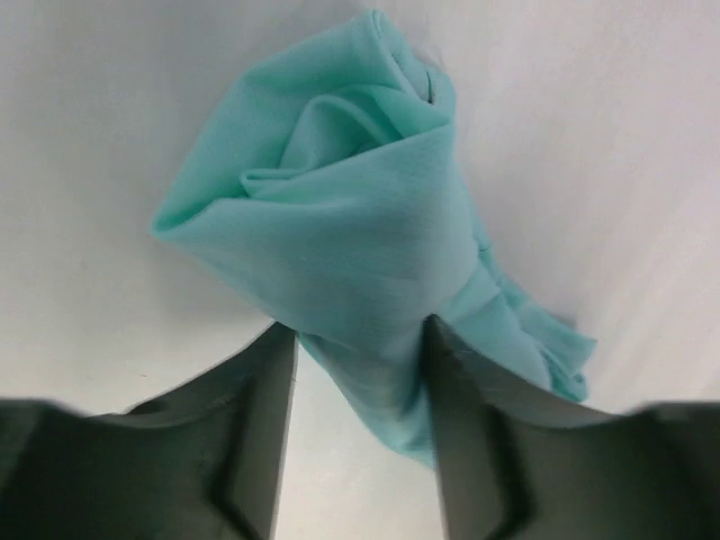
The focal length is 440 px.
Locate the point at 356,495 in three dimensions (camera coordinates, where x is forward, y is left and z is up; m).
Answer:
(0.208, 0.003, -0.109)

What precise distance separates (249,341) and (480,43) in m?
0.12

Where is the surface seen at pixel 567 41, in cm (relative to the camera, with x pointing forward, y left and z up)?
(14.5, -7.0, 7.8)

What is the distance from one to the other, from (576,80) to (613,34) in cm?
2.0

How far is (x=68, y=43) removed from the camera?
9.5 centimetres

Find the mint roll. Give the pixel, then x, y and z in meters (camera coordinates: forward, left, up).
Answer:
[339,215], at (0.105, 0.006, 0.014)

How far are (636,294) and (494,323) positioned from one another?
3.99 inches

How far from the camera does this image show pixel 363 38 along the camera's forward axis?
106mm

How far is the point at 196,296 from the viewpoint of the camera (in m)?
0.14

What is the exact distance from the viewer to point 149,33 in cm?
10.0

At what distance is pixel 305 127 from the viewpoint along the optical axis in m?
0.12

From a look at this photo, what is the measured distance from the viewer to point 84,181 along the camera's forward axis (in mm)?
110

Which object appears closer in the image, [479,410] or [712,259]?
[479,410]

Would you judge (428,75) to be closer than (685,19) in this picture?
Yes

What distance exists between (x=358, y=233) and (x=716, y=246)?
226mm

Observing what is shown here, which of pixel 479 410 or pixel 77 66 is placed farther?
pixel 77 66

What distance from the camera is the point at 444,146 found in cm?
11.4

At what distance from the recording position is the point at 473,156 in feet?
0.50
